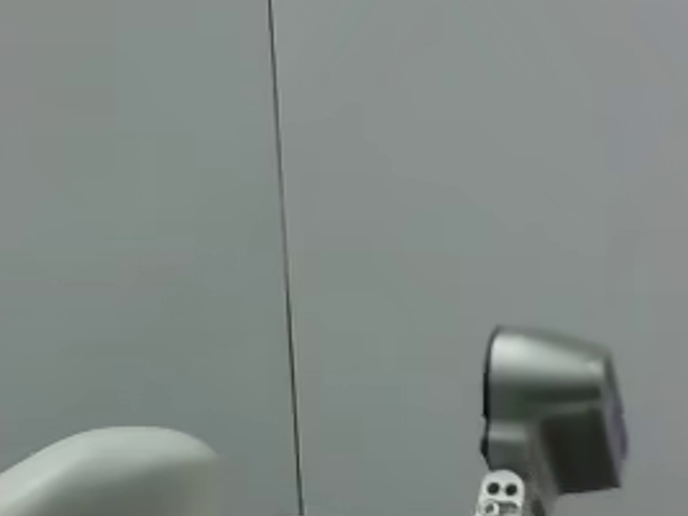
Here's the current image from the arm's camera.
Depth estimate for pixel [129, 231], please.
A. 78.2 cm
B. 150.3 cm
A

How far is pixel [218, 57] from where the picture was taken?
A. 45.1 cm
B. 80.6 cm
B

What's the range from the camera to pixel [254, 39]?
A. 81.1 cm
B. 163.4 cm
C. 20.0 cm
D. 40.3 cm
A

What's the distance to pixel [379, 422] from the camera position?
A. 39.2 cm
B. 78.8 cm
B

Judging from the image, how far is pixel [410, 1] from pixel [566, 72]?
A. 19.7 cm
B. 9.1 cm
B

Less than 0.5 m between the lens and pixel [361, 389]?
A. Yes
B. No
B

